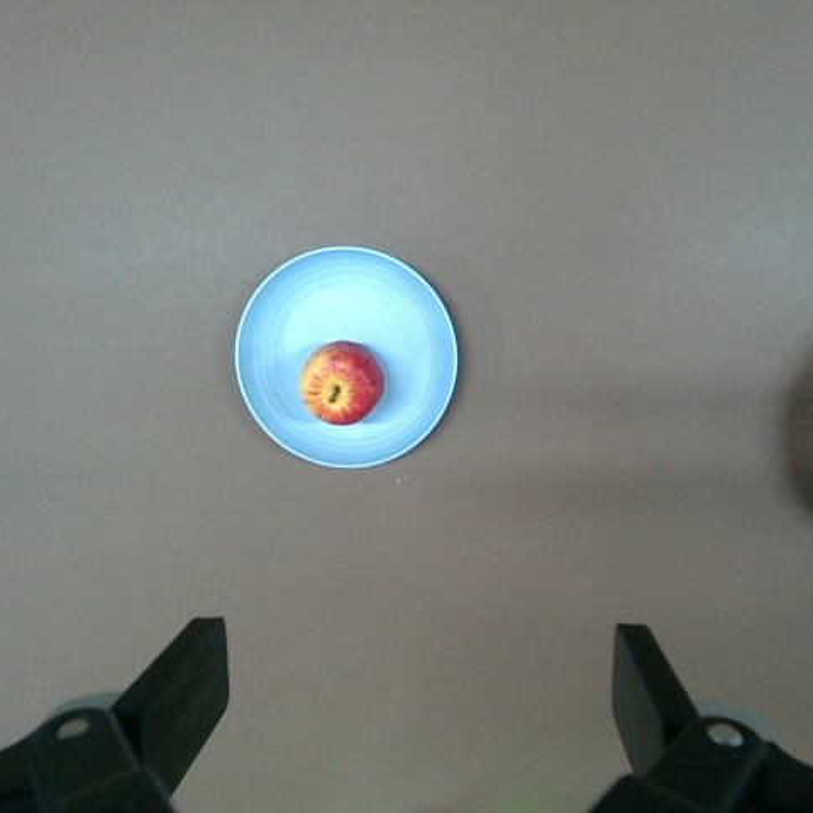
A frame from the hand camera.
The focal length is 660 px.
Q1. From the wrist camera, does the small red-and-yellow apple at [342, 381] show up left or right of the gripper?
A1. left

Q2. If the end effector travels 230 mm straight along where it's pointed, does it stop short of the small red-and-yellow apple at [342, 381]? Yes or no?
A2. yes

